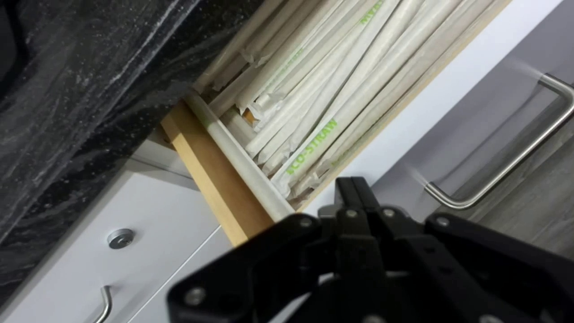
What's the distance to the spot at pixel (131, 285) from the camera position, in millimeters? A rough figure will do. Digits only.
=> 404
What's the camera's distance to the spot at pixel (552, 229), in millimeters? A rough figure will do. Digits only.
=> 786
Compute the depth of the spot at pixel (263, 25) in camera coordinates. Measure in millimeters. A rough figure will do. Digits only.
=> 271
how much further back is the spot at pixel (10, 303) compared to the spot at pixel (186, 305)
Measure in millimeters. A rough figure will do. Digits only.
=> 226
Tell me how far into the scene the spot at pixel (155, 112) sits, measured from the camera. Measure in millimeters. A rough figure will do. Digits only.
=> 255
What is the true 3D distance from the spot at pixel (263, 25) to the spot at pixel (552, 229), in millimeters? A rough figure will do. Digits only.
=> 871
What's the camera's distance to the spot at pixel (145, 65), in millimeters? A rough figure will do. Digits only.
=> 227
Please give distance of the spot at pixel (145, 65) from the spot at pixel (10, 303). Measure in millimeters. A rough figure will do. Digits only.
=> 269
